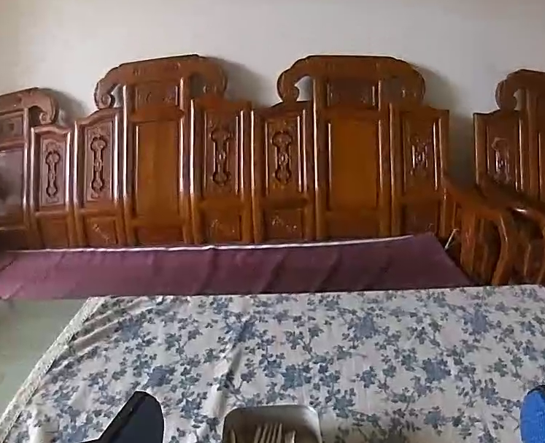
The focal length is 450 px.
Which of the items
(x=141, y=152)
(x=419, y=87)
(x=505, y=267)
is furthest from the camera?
(x=141, y=152)

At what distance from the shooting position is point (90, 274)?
1387 mm

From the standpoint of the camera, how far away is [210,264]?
1.398 m

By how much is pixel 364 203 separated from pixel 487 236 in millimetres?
508

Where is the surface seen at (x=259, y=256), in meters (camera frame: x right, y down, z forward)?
(-0.042, 0.111, 1.433)

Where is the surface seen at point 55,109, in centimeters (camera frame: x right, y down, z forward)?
(-88.2, -46.1, 162.0)

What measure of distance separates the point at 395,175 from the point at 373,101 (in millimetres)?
275

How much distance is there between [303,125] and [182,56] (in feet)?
1.703

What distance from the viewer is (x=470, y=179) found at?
5.085 feet

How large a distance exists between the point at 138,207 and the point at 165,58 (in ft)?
1.811

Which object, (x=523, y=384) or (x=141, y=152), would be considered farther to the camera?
(x=141, y=152)

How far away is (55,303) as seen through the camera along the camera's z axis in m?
0.968

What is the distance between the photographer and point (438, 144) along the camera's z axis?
1.507 meters

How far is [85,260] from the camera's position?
150.1cm

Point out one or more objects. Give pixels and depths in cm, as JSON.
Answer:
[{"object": "desk", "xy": [417, 355], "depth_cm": 71.0}]

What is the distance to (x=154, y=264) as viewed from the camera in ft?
4.671

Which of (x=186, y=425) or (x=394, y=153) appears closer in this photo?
(x=186, y=425)

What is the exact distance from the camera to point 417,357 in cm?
70.9
